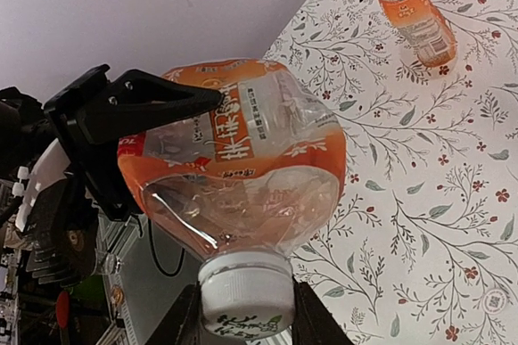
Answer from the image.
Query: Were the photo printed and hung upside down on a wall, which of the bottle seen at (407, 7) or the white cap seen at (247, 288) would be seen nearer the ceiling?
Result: the white cap
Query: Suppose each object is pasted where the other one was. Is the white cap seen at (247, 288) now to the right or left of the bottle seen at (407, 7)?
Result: right
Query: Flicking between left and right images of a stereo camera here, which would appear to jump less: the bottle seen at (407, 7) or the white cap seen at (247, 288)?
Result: the bottle
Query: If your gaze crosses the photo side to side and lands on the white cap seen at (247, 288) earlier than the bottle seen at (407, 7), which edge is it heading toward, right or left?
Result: right
